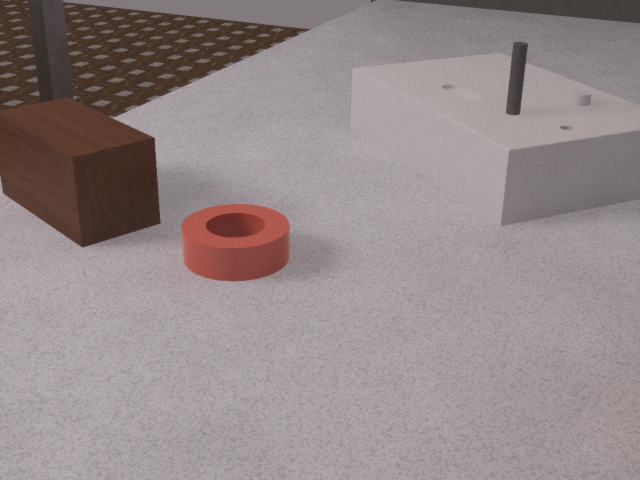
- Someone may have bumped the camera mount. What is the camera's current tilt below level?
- Approximately 25 degrees.
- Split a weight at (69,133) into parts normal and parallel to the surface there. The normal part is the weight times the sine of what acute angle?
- Approximately 90 degrees.
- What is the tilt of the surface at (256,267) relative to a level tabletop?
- Approximately 90 degrees.
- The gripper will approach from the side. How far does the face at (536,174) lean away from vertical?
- Approximately 0 degrees.
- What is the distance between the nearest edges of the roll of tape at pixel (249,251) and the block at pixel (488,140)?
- Approximately 13 cm.
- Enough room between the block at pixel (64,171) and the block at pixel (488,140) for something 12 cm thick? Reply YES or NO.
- YES.
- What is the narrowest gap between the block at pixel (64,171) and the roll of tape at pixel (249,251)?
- Approximately 4 cm.
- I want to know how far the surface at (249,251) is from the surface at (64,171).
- Approximately 11 cm.
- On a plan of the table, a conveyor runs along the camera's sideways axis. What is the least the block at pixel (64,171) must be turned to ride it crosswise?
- Approximately 42 degrees.
